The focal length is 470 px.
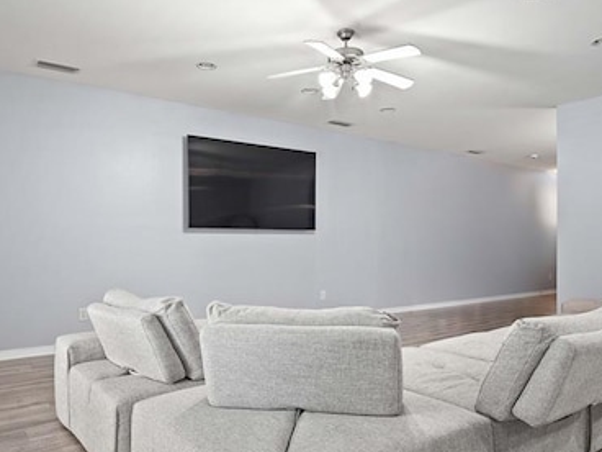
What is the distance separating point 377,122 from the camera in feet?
20.9

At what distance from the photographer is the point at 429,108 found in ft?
18.9

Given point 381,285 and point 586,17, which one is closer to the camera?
point 586,17

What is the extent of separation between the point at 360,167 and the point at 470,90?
2.33m

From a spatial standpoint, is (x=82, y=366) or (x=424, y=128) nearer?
(x=82, y=366)

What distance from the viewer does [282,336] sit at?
1.69 meters

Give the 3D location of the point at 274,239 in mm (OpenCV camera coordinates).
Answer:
(-371, 199, 6188)

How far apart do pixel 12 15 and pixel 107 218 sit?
2091 millimetres

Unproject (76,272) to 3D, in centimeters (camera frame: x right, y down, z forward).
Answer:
(-228, 48, 461)

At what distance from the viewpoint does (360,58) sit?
350 cm

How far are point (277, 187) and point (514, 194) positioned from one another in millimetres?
5664

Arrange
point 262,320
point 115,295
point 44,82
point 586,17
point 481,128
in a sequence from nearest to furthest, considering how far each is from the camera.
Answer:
point 262,320 → point 115,295 → point 586,17 → point 44,82 → point 481,128

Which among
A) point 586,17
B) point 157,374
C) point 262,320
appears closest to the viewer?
point 262,320

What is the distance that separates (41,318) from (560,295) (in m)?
5.75

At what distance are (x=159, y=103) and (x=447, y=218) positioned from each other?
17.3 ft

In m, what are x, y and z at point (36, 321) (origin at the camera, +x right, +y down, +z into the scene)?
(-2.56, 0.93, 4.35)

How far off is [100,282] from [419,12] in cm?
379

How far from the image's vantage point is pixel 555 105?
570 centimetres

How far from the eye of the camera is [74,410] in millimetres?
2386

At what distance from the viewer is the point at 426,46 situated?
3.96 meters

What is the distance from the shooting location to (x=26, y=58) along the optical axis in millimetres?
4003

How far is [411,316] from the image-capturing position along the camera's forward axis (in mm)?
7019

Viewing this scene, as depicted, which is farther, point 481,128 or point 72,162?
point 481,128
